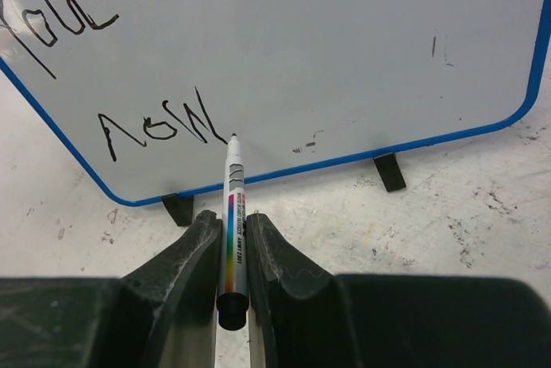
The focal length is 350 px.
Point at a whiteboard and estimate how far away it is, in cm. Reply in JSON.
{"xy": [347, 74], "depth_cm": 19.8}
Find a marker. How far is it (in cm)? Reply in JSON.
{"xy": [232, 288], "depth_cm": 10.7}
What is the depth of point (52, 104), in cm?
22.8
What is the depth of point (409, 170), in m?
0.24
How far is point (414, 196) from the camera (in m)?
0.23
